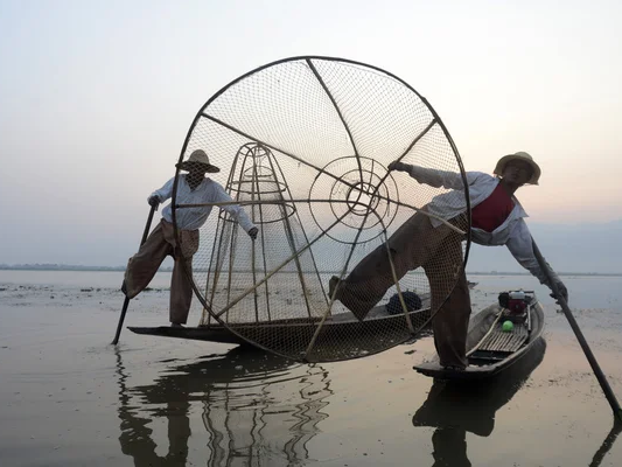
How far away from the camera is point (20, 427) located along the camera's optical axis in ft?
10.9

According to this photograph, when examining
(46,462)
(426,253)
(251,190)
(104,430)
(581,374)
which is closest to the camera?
(46,462)

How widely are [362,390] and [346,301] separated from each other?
811 mm

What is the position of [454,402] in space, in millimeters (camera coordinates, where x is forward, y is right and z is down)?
(4163, 1178, 1385)

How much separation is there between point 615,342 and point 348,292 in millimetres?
5388

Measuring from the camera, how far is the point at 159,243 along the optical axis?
5.56 metres

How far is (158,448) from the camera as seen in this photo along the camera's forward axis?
9.96 ft

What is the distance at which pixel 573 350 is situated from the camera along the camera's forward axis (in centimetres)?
674

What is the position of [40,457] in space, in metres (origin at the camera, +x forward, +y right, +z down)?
(2.87, -1.52, 1.26)

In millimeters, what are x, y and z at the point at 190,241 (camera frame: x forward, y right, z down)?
(5350, -1264, 80)

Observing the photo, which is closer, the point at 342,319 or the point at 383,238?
the point at 383,238

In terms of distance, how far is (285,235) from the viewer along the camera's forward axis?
604 cm

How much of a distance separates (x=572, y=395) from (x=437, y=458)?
2.17 metres

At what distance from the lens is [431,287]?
4.34 metres

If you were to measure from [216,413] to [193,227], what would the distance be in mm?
2161

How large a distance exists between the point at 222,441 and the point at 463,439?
159 cm

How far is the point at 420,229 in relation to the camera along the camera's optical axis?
4305mm

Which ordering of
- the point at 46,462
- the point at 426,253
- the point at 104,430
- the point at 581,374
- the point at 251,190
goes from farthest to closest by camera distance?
the point at 251,190, the point at 581,374, the point at 426,253, the point at 104,430, the point at 46,462

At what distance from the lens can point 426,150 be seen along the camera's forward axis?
14.3ft

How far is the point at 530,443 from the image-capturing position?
3.37 metres

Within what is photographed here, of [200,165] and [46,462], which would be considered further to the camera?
[200,165]

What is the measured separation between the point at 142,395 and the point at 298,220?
251 cm

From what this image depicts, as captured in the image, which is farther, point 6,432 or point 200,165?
point 200,165
